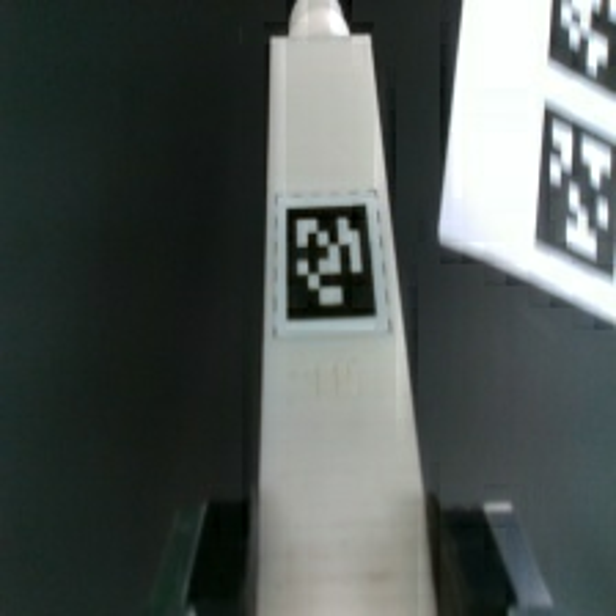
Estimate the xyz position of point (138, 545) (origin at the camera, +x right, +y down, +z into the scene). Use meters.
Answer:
(-0.075, 0.059, 0.188)

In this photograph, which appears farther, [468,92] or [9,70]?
[468,92]

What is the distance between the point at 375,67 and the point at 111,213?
136 millimetres

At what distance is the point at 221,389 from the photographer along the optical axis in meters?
0.20

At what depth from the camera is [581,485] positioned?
222 mm

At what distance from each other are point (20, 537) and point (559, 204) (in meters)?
0.27

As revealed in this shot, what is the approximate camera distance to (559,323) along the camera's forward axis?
22.9cm

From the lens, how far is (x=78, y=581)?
183 mm

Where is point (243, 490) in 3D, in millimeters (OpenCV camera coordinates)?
(-31, 48, 196)

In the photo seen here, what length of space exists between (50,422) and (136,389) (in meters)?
0.04

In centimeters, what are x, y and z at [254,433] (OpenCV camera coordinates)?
(-2.7, 3.4, 20.0)

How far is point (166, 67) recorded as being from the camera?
8.27 inches

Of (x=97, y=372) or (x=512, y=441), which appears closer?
(x=97, y=372)

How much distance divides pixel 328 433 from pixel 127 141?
6.19 inches

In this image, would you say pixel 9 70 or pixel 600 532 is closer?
pixel 9 70

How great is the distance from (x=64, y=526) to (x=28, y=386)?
37 millimetres

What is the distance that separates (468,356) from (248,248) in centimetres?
11.4

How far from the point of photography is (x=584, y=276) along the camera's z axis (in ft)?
0.77

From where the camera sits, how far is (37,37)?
0.664 feet

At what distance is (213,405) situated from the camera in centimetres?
19.8

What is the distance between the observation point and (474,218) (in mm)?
227
